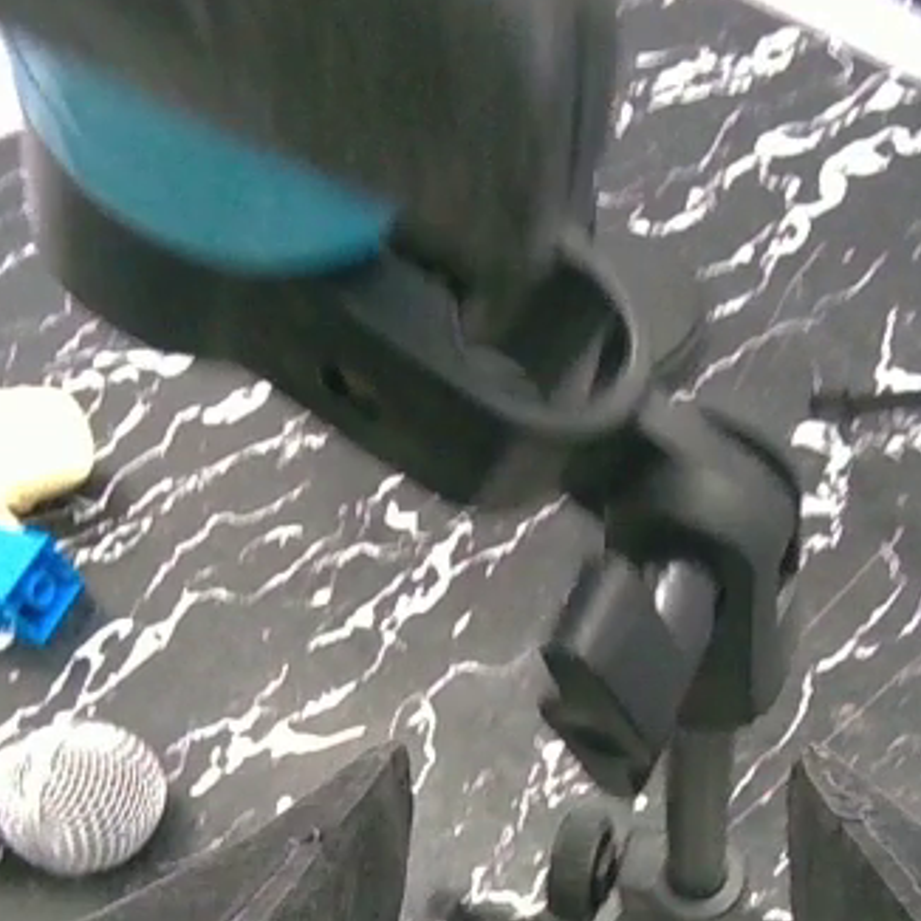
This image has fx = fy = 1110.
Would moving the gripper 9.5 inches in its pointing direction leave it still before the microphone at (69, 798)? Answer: No
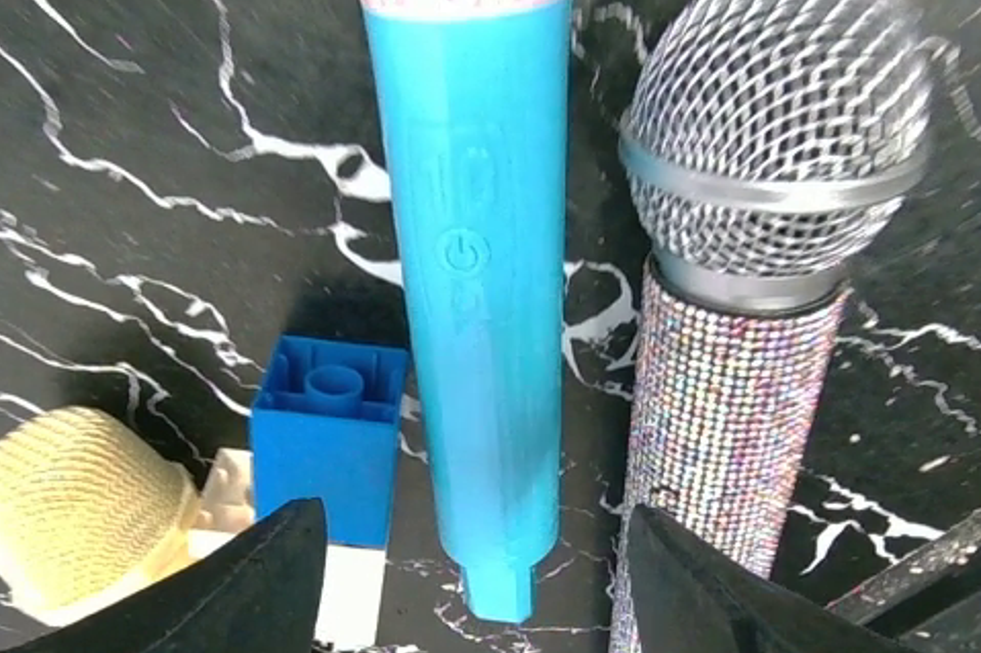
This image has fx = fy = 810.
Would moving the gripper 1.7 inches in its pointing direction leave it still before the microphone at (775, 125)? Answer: No
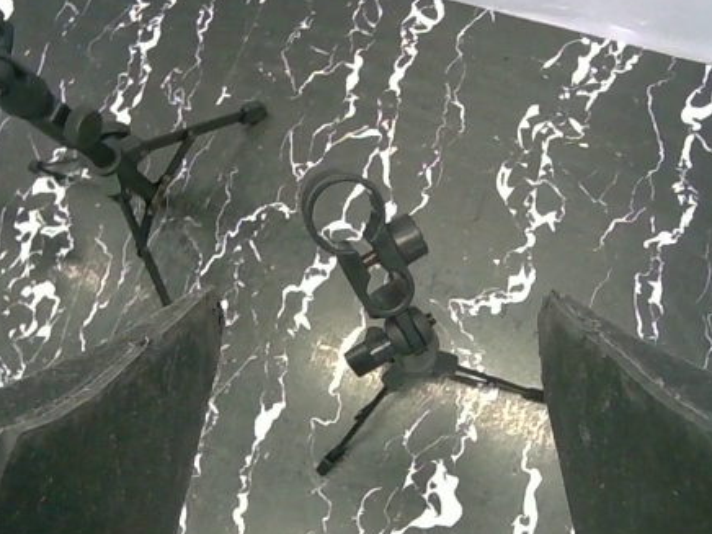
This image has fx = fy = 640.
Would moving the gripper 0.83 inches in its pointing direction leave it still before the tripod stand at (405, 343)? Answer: Yes
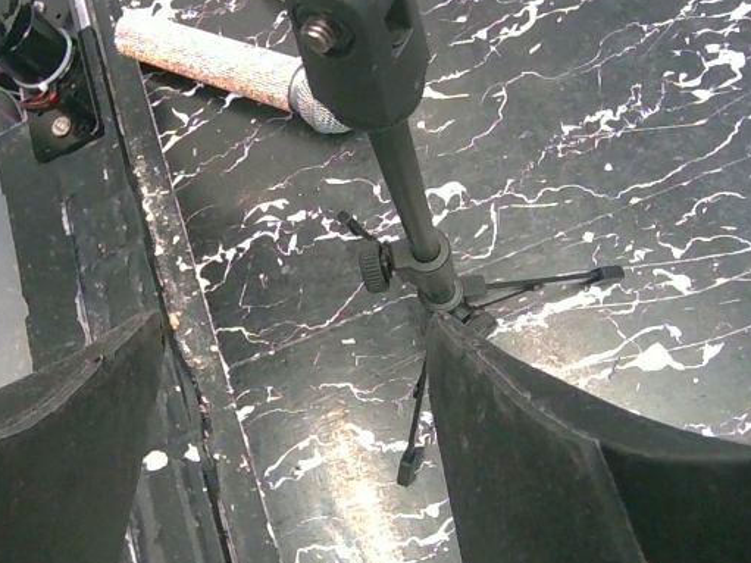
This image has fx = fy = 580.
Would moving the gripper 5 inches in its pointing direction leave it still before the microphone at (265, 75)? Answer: Yes
